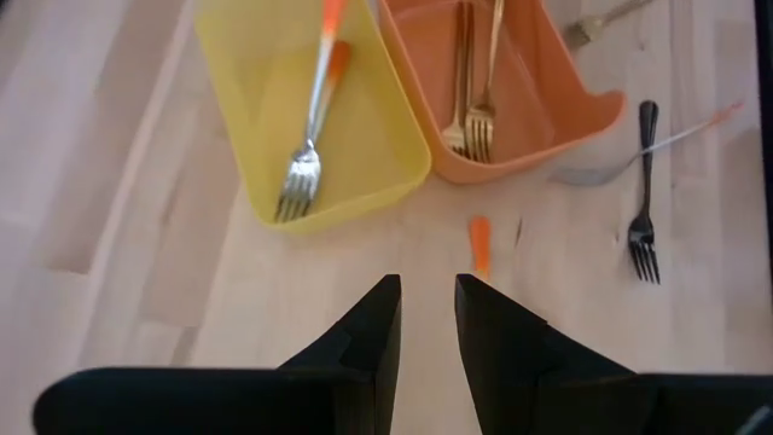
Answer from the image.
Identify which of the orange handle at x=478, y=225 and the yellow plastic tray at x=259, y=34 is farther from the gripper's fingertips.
the yellow plastic tray
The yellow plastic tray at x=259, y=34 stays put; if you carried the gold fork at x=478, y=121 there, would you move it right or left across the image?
left
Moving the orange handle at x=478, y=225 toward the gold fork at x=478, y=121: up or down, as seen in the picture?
up
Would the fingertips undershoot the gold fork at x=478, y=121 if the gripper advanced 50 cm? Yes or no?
no
